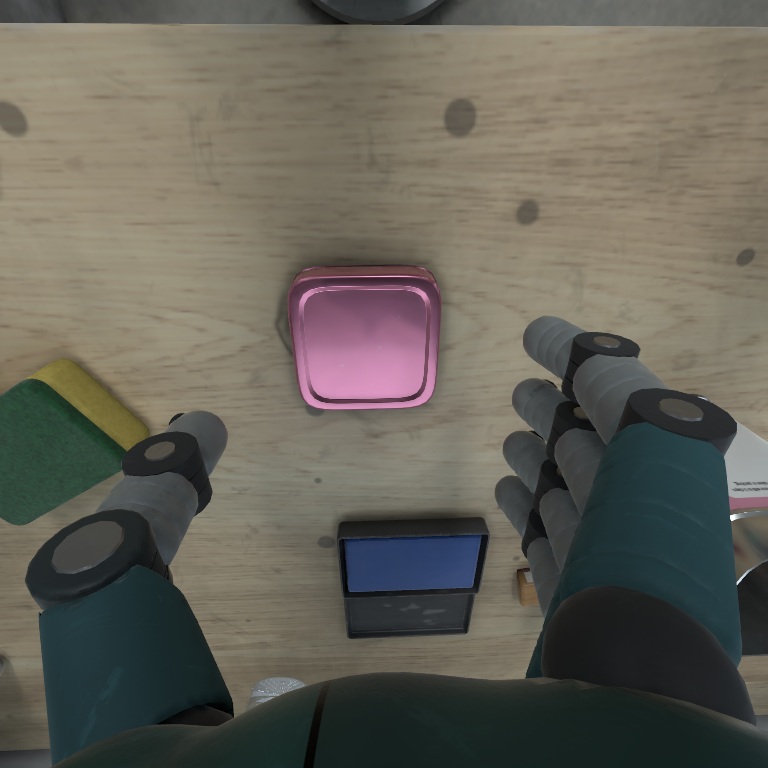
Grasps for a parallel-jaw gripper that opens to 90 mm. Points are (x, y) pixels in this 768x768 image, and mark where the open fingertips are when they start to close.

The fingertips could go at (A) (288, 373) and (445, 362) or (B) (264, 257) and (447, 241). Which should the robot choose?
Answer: A

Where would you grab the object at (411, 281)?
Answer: [[282, 337], [447, 335]]

